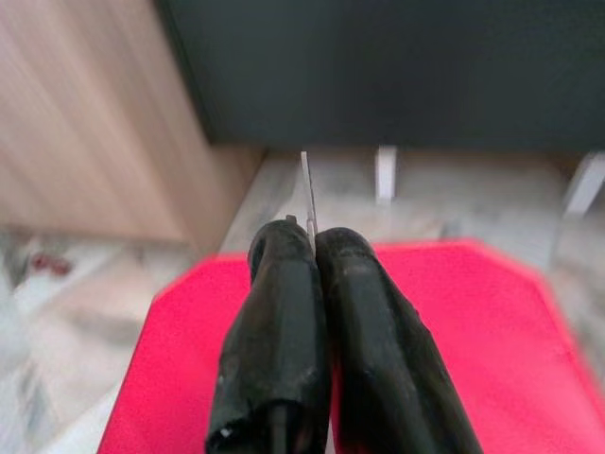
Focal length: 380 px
The distance from the camera to the surface at (338,308) is 65 mm.
The depth of the surface at (59,351) is 756 mm.
The surface at (594,311) and the surface at (59,351) sit about 1015 mm from each other.
The estimated depth of the surface at (151,348) from the camera is 232 mm.
The surface at (167,118) is at a depth of 647 mm.
